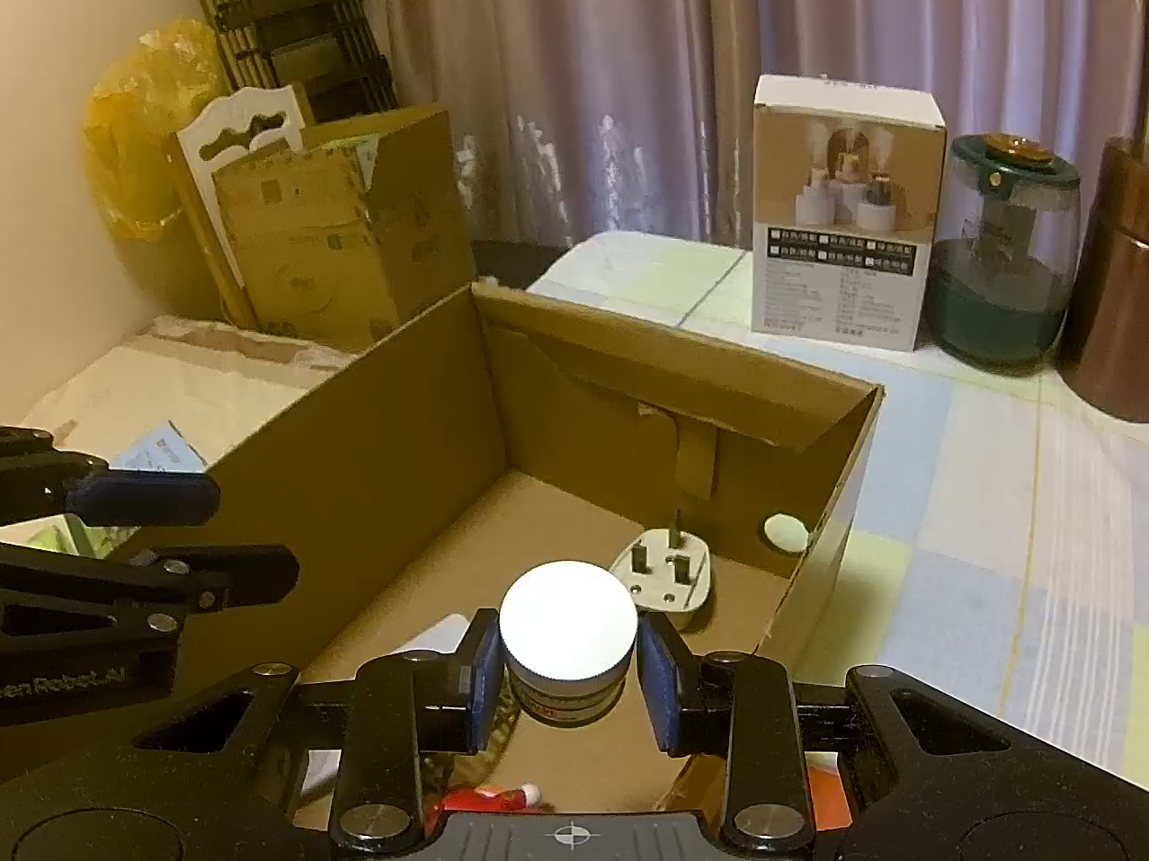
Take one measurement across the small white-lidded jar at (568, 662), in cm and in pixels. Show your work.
True span ≈ 3.5 cm
Opposite edges: (568, 561), (568, 728)
Span in the image = 728 - 561 = 167 px
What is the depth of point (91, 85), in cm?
100.8
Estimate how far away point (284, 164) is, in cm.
96.9
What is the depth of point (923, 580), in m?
0.314
